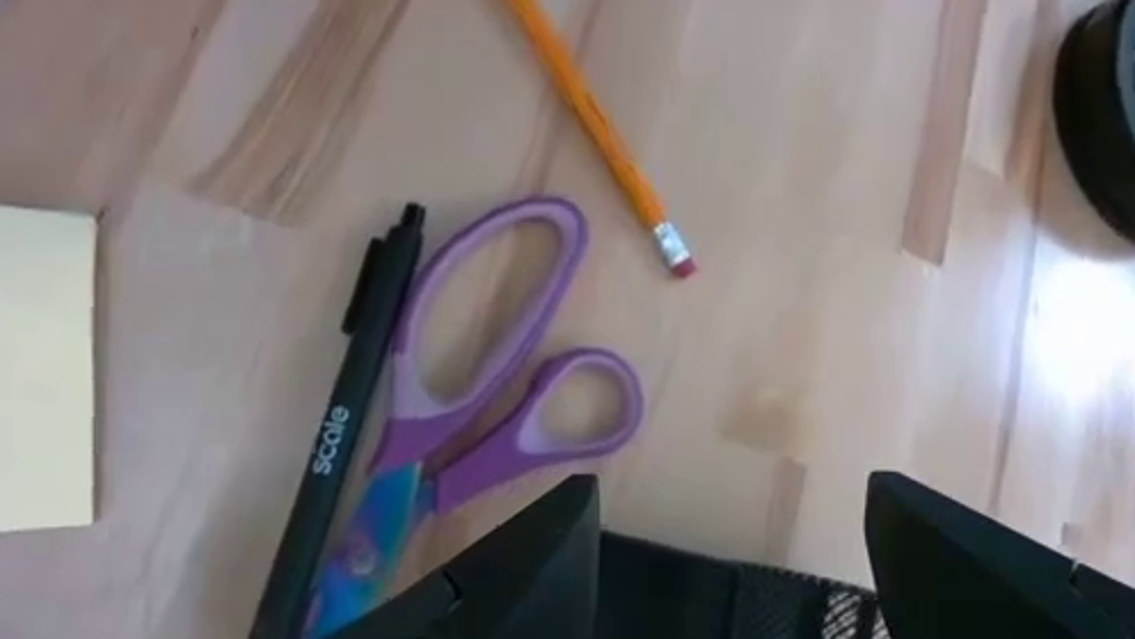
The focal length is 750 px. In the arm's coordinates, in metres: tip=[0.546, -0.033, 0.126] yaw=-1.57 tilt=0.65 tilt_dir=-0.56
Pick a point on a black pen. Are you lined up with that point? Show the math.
Black pen: at (339, 447)
Spot straight below the gripper: (552, 520)
Offset right in the picture ≈ -0.061 m
Offset up in the picture ≈ 0.018 m
Picture right, in the arm's axes = (cos(yaw), sin(yaw)) = (cos(-1.57), sin(-1.57)) = (0.001, -1.000)
Picture up, in the arm's axes = (-sin(yaw), cos(yaw)) = (1.000, 0.001)
Move = offset right · picture right + offset up · picture up = -0.061 · (0.001, -1.000) + 0.018 · (1.000, 0.001) = (0.018, 0.061) m
Target = tip + move = (0.546, -0.033) + (0.018, 0.061) = (0.564, 0.028) m
Length of the move = √(0.018² + 0.061²) = 0.064 m
Lined up (within 0.02 m)? 0.064 ≥ 0.02, so no
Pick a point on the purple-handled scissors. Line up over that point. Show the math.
Purple-handled scissors: at (486, 461)
Spot straight below the gripper: (552, 520)
Offset right in the picture ≈ -0.021 m
Offset up in the picture ≈ 0.017 m
Picture right, in the arm's axes = (cos(yaw), sin(yaw)) = (cos(-1.57), sin(-1.57)) = (0.001, -1.000)
Picture up, in the arm's axes = (-sin(yaw), cos(yaw)) = (1.000, 0.001)
Move = offset right · picture right + offset up · picture up = -0.021 · (0.001, -1.000) + 0.017 · (1.000, 0.001) = (0.017, 0.021) m
Target = tip + move = (0.546, -0.033) + (0.017, 0.021) = (0.563, -0.012) m
Length of the move = √(0.017² + 0.021²) = 0.027 m
Lined up already (within 0.02 m)? 0.027 ≥ 0.02, so no
